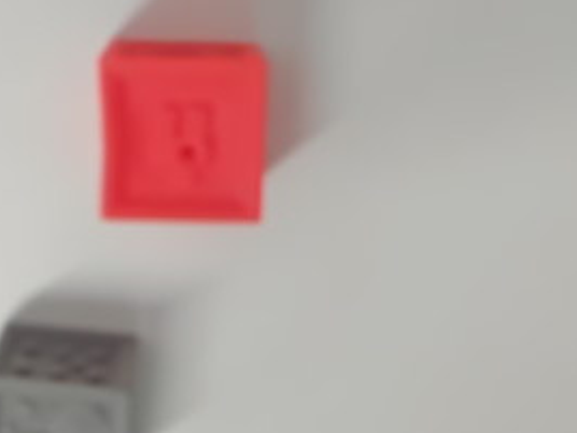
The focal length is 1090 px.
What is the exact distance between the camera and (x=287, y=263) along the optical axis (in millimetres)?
419

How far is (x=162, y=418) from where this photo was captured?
17.00 inches

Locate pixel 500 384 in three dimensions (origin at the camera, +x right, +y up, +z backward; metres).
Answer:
(0.083, -0.067, -0.440)

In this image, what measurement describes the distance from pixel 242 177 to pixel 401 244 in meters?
0.09

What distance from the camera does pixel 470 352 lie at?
435 millimetres

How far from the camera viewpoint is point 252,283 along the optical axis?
1.379 ft

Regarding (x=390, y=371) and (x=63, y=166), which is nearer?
(x=63, y=166)

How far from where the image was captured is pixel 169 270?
41.6 centimetres

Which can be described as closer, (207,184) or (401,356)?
(207,184)

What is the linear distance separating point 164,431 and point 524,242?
15.8cm

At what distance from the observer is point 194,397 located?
43.0 centimetres

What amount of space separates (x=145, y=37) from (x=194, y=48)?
0.077 ft

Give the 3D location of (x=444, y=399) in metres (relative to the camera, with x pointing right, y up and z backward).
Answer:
(0.062, -0.073, -0.440)

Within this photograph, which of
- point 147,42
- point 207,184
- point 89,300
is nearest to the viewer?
point 207,184

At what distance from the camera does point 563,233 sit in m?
0.43

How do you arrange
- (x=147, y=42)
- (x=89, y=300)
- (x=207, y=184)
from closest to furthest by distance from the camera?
(x=207, y=184) → (x=147, y=42) → (x=89, y=300)

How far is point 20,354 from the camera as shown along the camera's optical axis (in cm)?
39.2

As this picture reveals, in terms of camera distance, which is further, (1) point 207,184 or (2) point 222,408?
(2) point 222,408

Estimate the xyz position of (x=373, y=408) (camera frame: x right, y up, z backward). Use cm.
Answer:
(3.4, -7.7, -43.8)

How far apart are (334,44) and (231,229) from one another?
7.8cm

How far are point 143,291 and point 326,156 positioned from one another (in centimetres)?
8.7

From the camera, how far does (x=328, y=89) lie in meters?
0.41

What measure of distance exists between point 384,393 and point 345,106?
0.12 metres
